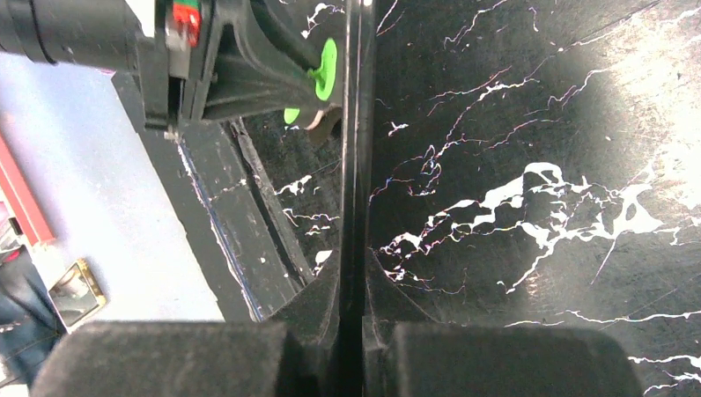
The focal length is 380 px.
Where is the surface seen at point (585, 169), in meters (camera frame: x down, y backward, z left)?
(-0.016, -0.213, -0.133)

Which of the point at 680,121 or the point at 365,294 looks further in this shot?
the point at 680,121

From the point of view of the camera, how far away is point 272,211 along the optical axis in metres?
0.350

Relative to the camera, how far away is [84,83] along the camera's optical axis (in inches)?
17.79

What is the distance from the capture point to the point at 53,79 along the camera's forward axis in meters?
0.487

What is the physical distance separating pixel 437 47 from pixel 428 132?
2.07 inches

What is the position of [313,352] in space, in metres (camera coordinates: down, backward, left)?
(0.018, -0.044, 0.004)

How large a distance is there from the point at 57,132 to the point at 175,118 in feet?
1.455

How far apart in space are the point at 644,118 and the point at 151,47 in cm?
23.0

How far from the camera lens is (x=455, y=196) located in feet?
0.839

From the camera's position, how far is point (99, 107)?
17.65 inches

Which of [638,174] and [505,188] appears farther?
[505,188]

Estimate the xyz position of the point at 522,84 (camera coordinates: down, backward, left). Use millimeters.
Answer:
(-66, -218, -99)

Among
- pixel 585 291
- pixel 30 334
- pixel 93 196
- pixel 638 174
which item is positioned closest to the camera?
pixel 638 174

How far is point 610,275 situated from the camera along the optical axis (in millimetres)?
219

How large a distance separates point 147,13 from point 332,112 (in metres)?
0.156

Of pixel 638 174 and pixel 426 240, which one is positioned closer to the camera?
pixel 638 174

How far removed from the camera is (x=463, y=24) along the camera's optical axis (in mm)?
227

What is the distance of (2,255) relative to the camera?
0.714 m

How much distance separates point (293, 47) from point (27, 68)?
51.1 centimetres

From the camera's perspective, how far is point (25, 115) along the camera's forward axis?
1.808 ft

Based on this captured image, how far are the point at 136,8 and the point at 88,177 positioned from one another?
472mm

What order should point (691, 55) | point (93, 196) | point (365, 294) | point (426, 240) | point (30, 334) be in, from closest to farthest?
point (365, 294), point (691, 55), point (426, 240), point (93, 196), point (30, 334)
